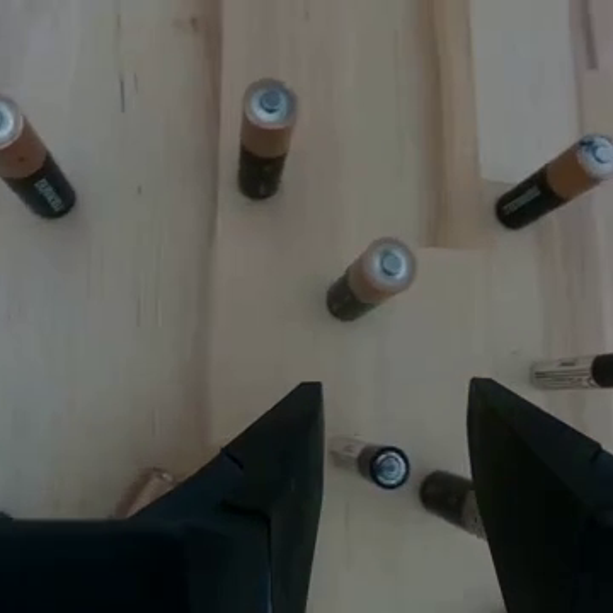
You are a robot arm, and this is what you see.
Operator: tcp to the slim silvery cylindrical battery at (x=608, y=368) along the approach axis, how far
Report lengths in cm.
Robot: Roughly 4.3 centimeters ahead of the tips.
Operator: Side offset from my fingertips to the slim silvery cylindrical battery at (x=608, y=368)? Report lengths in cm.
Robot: Roughly 6.7 centimeters to the right.
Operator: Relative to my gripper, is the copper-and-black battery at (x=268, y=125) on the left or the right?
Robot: Left!
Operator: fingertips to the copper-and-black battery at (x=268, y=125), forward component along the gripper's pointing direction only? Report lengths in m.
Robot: 0.047 meters.
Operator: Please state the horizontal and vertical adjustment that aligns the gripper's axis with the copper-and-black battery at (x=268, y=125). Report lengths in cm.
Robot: Move the gripper 2.6 centimeters to the left and 5.0 centimeters up.
